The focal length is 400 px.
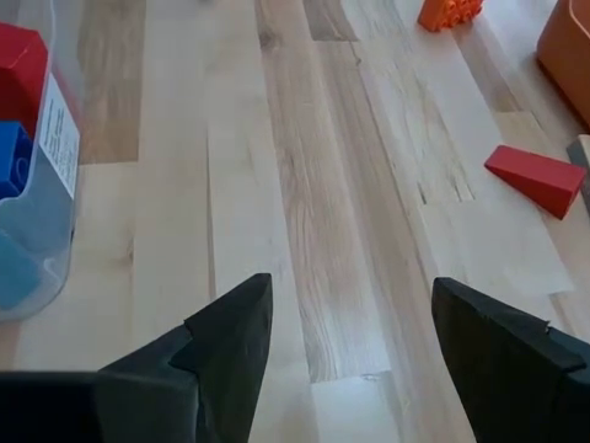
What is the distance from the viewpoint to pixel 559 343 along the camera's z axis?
6.5cm

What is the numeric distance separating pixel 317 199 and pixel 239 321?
18.3cm

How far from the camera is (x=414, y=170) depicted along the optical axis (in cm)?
27.4

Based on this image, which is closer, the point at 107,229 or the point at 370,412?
the point at 370,412

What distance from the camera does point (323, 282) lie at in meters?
0.228

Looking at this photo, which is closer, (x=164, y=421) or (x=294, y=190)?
(x=164, y=421)

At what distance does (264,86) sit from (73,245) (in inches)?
6.63

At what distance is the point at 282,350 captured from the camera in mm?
208

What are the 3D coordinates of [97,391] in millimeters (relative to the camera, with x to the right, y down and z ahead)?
(-17, 15, 36)

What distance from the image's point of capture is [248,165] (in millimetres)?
264

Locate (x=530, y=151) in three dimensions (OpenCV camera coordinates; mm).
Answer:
(179, -53, 292)

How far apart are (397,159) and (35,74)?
0.218m

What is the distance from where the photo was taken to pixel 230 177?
0.846ft

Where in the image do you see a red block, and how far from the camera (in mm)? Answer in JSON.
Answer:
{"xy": [535, 179], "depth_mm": 262}

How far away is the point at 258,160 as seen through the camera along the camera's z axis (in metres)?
0.267

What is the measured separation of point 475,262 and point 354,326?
8.9 centimetres

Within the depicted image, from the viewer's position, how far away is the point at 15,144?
17.5 cm

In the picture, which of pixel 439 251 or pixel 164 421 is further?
pixel 439 251
